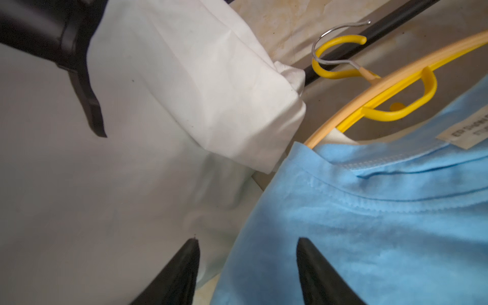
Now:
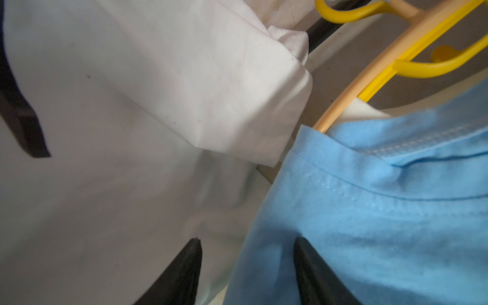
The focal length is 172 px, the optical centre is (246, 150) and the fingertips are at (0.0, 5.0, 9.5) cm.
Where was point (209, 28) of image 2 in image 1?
[230, 57]
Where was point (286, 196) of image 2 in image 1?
[280, 190]
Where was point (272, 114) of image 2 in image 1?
[275, 132]
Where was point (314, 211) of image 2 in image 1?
[300, 203]
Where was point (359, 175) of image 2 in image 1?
[334, 179]
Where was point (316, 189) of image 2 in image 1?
[302, 186]
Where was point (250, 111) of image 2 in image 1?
[257, 127]
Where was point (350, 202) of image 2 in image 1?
[327, 198]
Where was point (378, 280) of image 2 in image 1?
[349, 263]
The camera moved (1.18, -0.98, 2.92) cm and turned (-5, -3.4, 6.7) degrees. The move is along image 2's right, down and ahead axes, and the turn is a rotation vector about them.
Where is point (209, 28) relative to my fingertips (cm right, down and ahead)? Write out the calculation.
Same point in image 1: (230, 57)
Lens distortion: small
Without the rotation = (230, 57) rotated by (5, 3.4, -6.7) degrees = (228, 39)
Shift in x = 228 - 209 = 19 px
Pixels from centre = 228 - 246 = -18 px
Depth = (focal length * move right - pixels from centre * move ahead) / shift = (172 * 1.18 - (-18) * 2.92) / 19 = (202.96 - (-52.56)) / 19 = 255.52 / 19 = 13.4 cm
Right of the camera ≈ -2.9 cm
Down from the camera ≈ -9.0 cm
Offset = (right, down, depth) - fingertips = (-2.9, -9.0, 13.4) - (0.0, 5.0, 9.5) = (-2.9, -14.0, 3.9) cm
Between the fingers? no
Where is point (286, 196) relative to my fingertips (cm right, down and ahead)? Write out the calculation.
Same point in image 1: (280, 190)
Lens distortion: small
Without the rotation = (280, 190) rotated by (5, 3.4, -6.7) degrees = (294, 170)
Shift in y = 170 - 196 = -26 px
Pixels from centre = 170 - 150 = 20 px
Depth = (focal length * move down - pixels from centre * move ahead) / shift = (172 * (-0.98) - 20 * 2.92) / (-26) = (-168.56 - 58.4) / (-26) = -226.96 / (-26) = 8.7 cm
Right of the camera ≈ 2.1 cm
Down from the camera ≈ 2.2 cm
Offset = (right, down, depth) - fingertips = (2.1, 2.2, 8.7) - (0.0, 5.0, 9.5) = (2.1, -2.8, -0.8) cm
Between the fingers? no
